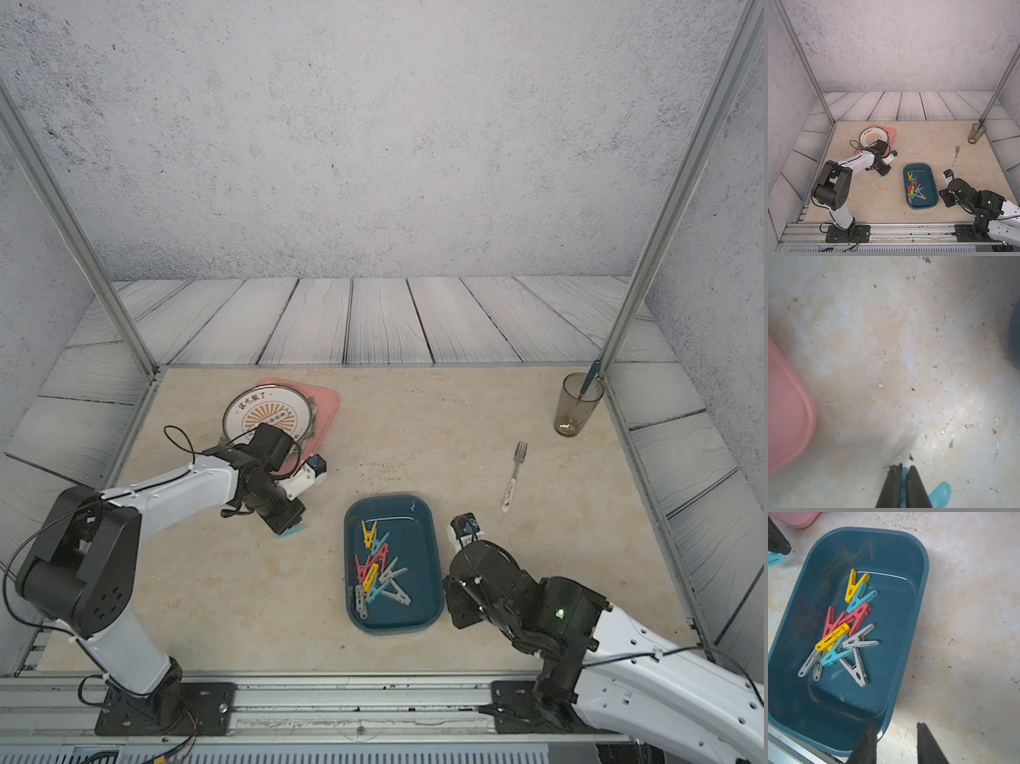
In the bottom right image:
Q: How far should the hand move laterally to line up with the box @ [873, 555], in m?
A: left: 0.043
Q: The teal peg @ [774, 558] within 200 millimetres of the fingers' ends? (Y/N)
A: N
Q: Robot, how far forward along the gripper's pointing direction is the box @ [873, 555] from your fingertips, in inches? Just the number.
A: 8.0
